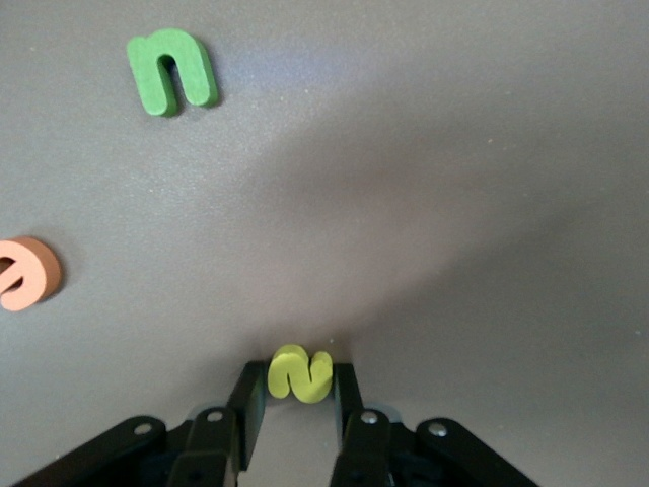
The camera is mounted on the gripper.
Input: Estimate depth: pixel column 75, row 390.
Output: Roughly 16.4 cm from the viewpoint.
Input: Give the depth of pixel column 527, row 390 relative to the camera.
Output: That's 15.5 cm.
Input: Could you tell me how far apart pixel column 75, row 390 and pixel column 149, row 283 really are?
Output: About 6.0 cm.
